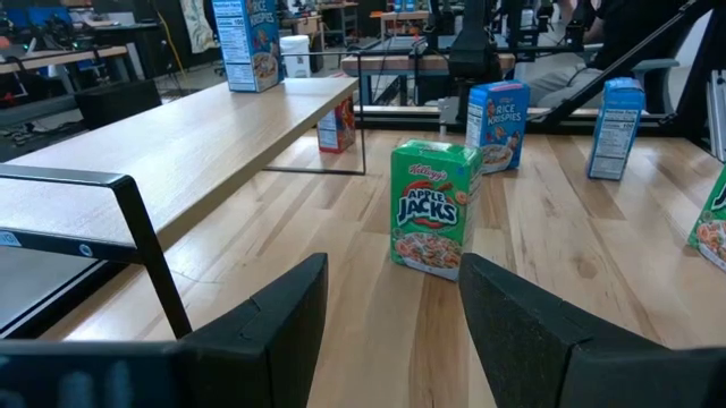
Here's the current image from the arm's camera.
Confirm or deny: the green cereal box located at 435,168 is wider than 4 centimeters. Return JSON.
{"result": true}

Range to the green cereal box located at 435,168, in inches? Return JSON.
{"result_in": 12.1}

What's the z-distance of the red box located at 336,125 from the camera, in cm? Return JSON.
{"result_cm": 64.0}

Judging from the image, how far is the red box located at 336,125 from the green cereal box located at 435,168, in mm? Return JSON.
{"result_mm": 367}

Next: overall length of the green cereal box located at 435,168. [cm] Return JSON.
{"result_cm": 12.3}

